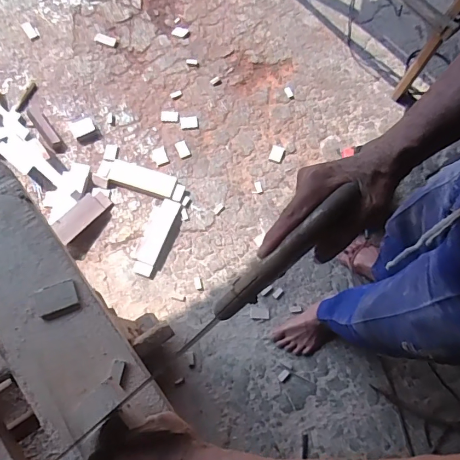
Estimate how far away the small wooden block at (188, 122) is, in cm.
143.8
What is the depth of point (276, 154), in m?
1.409
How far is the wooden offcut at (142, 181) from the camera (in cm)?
137.0
